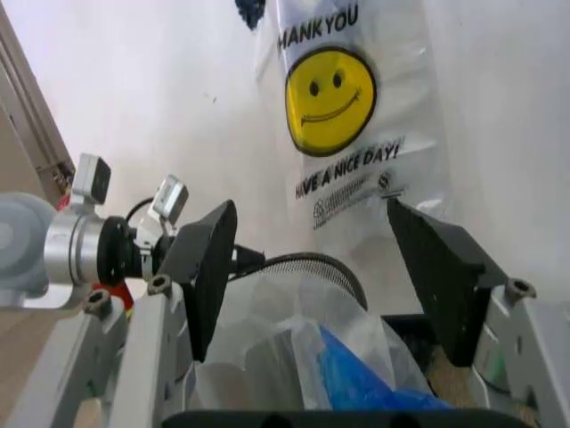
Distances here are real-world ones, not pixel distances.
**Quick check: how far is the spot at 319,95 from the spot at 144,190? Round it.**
The distance is about 21 inches.

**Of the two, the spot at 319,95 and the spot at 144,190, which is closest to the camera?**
It's the spot at 319,95.

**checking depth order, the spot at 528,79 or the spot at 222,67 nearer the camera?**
The spot at 528,79, I think.

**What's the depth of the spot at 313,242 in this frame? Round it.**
The camera is 17 inches from the spot at 313,242.

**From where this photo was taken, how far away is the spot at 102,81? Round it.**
Close to 27 inches.

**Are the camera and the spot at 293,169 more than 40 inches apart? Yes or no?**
no

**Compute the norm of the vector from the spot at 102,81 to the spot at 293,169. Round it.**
Around 21 inches.

